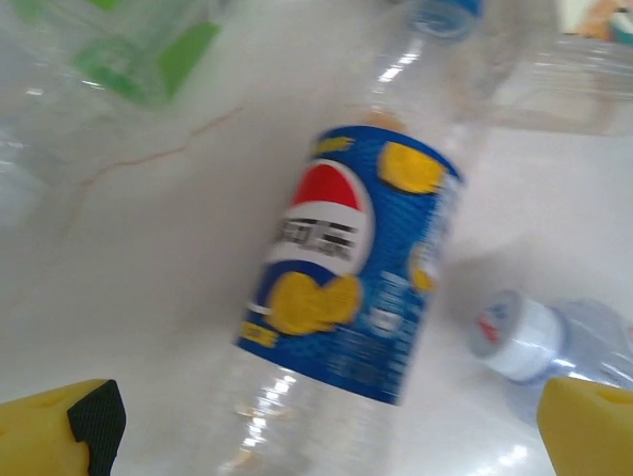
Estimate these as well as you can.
1. Find which of point (296,424) and point (424,151) lies farther from the camera.
point (296,424)
2. What depth would a depth sensor at the camera report for point (93,451)? No need to be exact.
84 mm
3. What's the depth to point (63,296)? No need to be exact.
152 mm
4. How far away from the viewer does point (158,227) sit? No need to be exact.
163 mm
